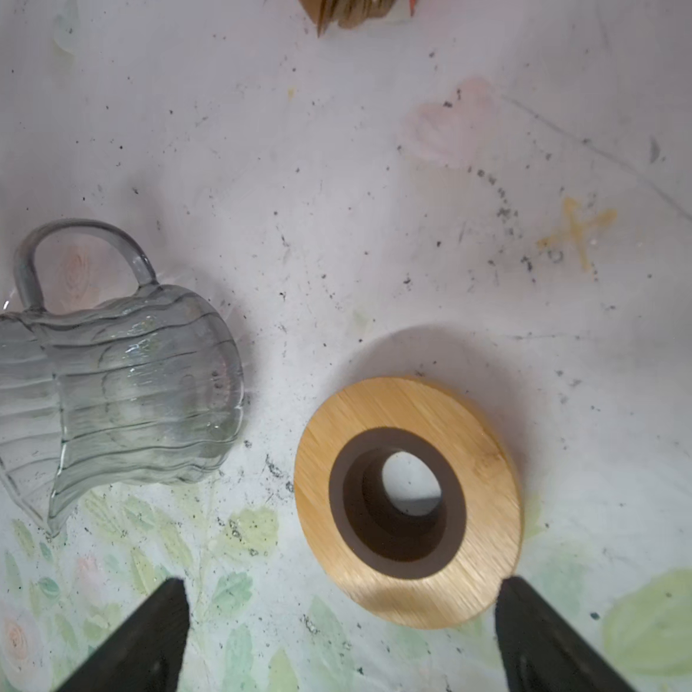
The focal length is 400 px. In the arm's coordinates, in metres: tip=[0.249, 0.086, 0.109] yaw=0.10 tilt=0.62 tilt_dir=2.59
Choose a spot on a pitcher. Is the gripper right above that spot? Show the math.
Pitcher: pixel (112, 386)
Spot straight below the gripper: (445, 470)
Error right in the picture: about -0.129 m
Error up in the picture: about 0.037 m
Picture right, in the arm's axes = (cos(yaw), sin(yaw)) = (cos(0.10), sin(0.10)) = (0.995, 0.100)
Picture up, in the arm's axes = (-sin(yaw), cos(yaw)) = (-0.100, 0.995)
Move = error right * picture right + error up * picture up = -0.129 * (0.995, 0.100) + 0.037 * (-0.100, 0.995) = (-0.132, 0.024) m
Target = tip + move = (0.249, 0.086) + (-0.132, 0.024) = (0.117, 0.110) m
Length of the move = sqrt((-0.132)^2 + 0.024^2) = 0.134 m
Lined up (within 0.02 m)? 0.134 >= 0.02, so no
